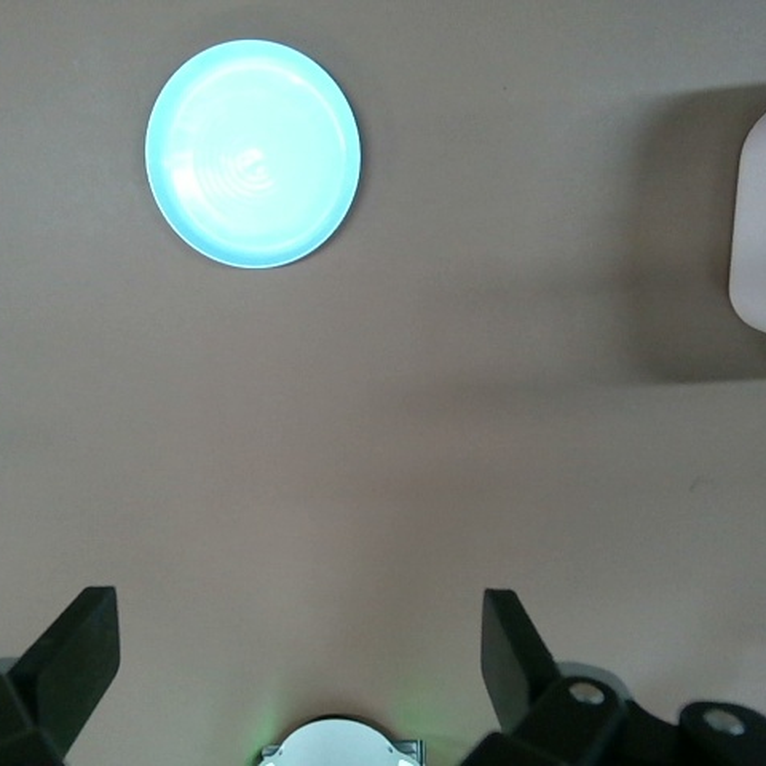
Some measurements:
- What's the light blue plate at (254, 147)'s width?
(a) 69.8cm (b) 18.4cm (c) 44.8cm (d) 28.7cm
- b
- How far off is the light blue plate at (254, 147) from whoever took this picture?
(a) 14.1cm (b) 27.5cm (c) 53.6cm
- c
